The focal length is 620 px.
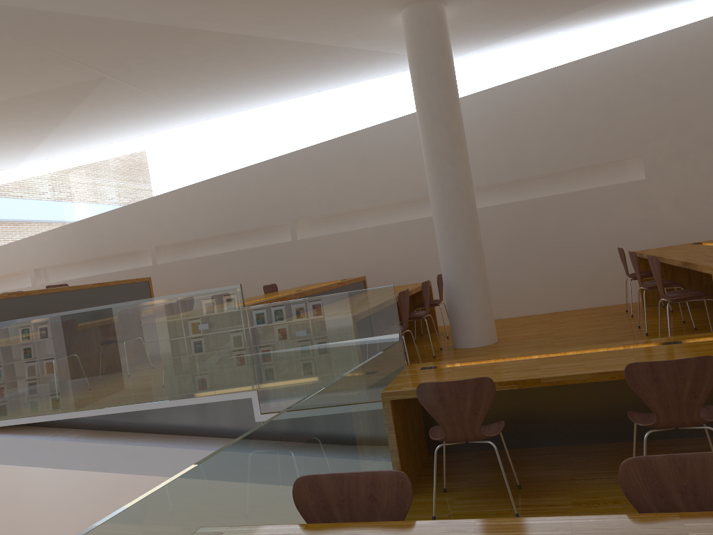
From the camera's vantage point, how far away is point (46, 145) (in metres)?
8.73

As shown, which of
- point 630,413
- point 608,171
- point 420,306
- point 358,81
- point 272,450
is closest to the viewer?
point 272,450

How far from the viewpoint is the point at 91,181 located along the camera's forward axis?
9.29 m

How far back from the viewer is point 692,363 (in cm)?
271

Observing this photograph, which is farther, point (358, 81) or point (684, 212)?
point (358, 81)

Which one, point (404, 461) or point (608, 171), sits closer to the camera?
point (404, 461)

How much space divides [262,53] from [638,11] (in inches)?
166

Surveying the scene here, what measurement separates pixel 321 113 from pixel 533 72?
2730mm

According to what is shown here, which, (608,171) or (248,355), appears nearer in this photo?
(248,355)

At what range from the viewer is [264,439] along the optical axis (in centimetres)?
239

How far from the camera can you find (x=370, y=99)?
801 cm

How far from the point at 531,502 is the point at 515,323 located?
398 centimetres

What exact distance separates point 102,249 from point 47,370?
474 cm

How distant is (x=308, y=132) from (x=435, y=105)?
2874mm

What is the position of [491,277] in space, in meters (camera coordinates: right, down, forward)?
(1.65, 0.12, 7.57)

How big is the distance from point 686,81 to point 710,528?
6691 millimetres

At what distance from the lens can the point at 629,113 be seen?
7.03m

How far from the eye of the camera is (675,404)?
9.05 ft

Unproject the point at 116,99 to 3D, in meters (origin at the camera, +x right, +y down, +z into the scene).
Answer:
(-2.87, -2.00, 7.39)

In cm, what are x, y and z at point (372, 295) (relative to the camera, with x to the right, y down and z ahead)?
(11, 19, 419)

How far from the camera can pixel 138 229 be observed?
29.4ft

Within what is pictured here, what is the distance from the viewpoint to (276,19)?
19.3 ft

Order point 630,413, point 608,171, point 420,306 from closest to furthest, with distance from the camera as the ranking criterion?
point 630,413 → point 420,306 → point 608,171
